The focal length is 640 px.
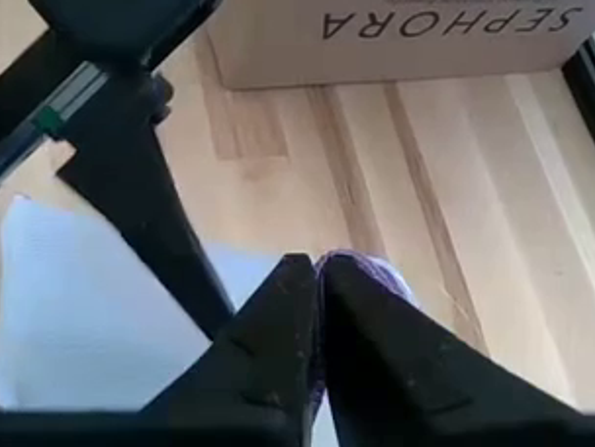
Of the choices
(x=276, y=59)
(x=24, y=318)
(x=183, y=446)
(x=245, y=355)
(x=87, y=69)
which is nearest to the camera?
(x=183, y=446)

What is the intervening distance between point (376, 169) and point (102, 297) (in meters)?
0.175

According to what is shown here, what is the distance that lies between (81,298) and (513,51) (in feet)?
1.012

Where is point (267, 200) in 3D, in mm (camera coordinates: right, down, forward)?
(-18, -13, 352)

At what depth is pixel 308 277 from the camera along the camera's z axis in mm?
93

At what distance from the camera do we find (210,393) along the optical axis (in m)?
0.062

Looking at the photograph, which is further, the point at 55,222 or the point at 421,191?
the point at 421,191

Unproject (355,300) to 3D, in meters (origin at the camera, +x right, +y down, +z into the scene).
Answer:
(0.007, 0.010, 0.086)

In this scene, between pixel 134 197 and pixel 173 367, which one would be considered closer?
pixel 134 197

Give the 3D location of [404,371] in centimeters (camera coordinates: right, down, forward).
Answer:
(1.1, 1.5, 6.8)

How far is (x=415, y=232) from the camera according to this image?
0.375m

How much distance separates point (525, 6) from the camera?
0.366 meters

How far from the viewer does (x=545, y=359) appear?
0.371 m

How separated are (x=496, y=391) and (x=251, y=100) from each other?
32.4cm

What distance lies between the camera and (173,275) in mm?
155

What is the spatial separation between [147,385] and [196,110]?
0.502 ft

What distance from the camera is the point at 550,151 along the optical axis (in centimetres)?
43.5

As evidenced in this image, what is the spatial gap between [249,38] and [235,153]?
66mm

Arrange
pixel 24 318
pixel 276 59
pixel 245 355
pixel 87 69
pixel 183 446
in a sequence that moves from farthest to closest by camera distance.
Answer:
pixel 276 59
pixel 24 318
pixel 87 69
pixel 245 355
pixel 183 446

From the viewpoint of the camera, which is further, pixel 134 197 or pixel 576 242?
pixel 576 242

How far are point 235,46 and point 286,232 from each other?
0.105m

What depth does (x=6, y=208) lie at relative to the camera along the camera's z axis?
303 millimetres

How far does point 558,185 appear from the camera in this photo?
1.395 ft
